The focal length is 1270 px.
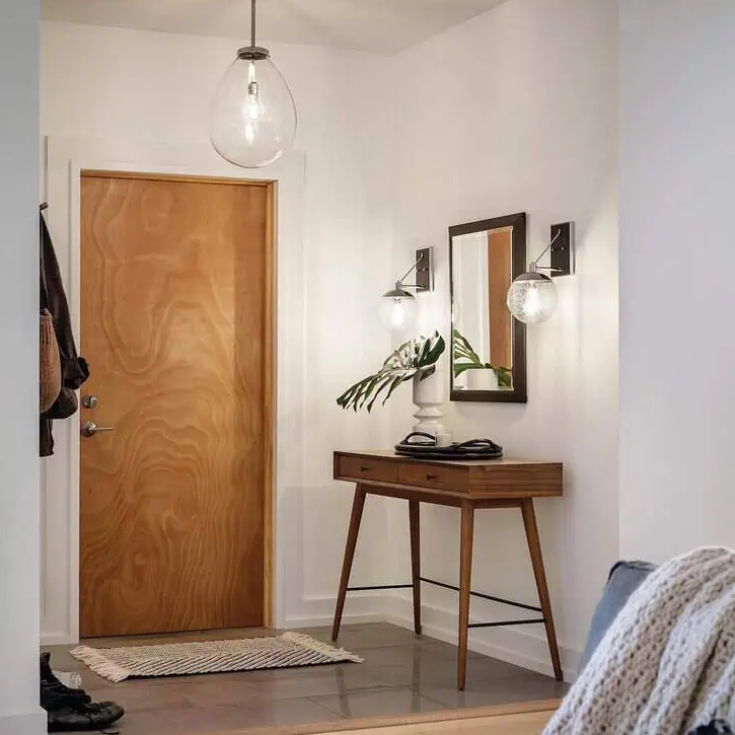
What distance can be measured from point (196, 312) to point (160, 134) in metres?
0.82

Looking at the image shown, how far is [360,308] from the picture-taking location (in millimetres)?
6043

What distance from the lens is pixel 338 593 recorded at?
19.1 ft

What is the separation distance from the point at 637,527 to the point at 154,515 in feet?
7.41

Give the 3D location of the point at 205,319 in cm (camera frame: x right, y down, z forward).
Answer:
(-75, -22, 585)

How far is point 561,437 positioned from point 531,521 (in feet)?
1.14

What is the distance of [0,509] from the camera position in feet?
12.2

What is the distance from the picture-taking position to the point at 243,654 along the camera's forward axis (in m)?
5.15

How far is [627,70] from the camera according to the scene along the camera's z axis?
4.56m

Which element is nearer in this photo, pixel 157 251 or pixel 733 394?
pixel 733 394

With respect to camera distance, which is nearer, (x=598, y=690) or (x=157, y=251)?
(x=598, y=690)

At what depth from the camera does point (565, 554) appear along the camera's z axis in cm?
480

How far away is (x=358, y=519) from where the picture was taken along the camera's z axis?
17.9 feet

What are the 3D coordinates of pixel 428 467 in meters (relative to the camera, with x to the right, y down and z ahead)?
(0.23, 0.38, 4.87)

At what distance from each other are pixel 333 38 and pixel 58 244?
5.12ft

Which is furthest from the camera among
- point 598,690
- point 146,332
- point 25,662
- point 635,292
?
point 146,332

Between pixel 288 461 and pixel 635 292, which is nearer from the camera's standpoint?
pixel 635 292

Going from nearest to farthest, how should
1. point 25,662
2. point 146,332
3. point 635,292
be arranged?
point 25,662 < point 635,292 < point 146,332

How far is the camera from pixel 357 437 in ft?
19.7

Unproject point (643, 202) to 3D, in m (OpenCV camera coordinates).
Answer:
(0.99, -0.59, 4.57)

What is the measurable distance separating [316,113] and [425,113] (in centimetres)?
52

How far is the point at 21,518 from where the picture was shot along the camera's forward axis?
12.3 ft

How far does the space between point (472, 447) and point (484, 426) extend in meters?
0.44
